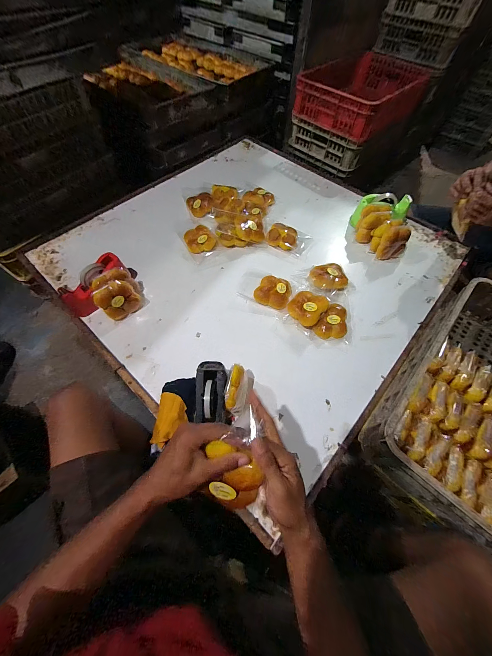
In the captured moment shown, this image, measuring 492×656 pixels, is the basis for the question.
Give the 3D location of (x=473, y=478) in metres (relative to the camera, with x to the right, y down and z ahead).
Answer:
(0.444, 0.293, 0.483)

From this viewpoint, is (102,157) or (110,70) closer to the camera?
(102,157)

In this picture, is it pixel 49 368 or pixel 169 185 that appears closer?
pixel 49 368

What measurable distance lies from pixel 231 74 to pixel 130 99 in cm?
50.3

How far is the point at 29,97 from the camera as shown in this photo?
749mm

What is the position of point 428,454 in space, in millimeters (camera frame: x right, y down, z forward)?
(369, 254, 500)

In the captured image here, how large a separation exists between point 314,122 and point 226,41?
709mm

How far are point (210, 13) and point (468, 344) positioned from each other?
1979mm

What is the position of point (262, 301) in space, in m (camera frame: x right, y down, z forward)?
(0.051, -0.083, 0.787)

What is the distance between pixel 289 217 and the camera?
3.281ft

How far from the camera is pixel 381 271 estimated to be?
0.887 meters

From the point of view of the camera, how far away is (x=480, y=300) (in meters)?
0.745

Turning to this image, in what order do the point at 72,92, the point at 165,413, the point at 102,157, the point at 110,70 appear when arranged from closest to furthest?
the point at 165,413 → the point at 72,92 → the point at 102,157 → the point at 110,70

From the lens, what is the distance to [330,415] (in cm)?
63.7

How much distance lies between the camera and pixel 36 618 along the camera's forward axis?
0.269m

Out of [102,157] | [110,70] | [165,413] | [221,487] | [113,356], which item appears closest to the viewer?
[221,487]

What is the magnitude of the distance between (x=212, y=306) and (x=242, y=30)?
1.517 metres

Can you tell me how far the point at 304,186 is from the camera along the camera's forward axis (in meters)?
1.120

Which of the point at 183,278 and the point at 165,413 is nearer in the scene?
the point at 165,413

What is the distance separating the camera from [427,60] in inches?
47.66

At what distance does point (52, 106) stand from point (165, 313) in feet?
2.485

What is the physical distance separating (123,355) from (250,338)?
373mm

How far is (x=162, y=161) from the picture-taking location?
1.081 m
